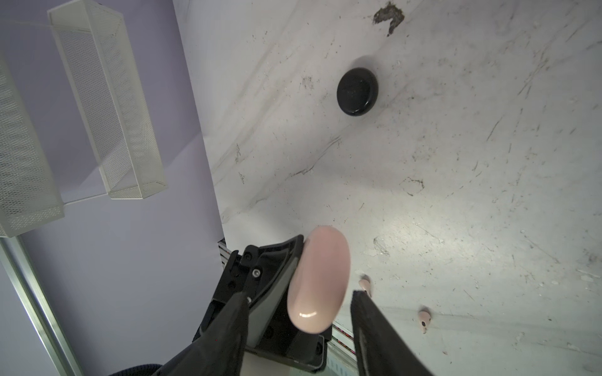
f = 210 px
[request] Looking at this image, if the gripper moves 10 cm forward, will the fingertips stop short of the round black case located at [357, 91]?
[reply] Yes.
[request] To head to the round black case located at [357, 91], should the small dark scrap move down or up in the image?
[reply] Down.
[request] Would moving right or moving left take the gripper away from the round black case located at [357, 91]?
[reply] Left.
